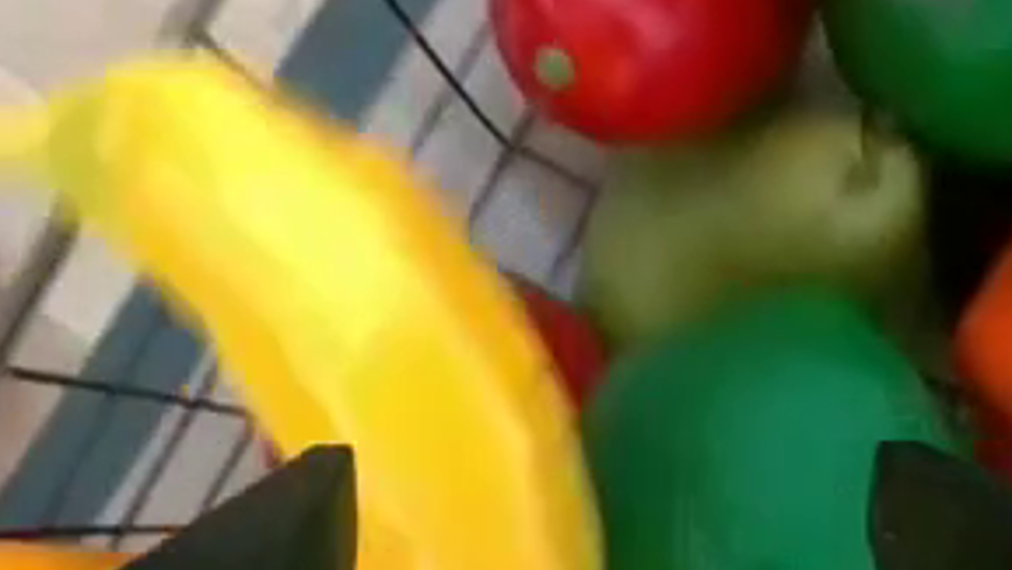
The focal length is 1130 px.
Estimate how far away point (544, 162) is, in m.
0.281
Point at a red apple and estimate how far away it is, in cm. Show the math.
Pixel: (642, 1)
Edges: (491, 13), (810, 13)
Apparent span = 810 - 491 = 319 px
Actual span ~ 5.6 cm
Distance from the camera = focal length * actual span / apparent span = 1130 * 5.6 / 319 = 19.8 cm
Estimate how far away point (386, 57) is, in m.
0.288
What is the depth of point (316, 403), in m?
0.141
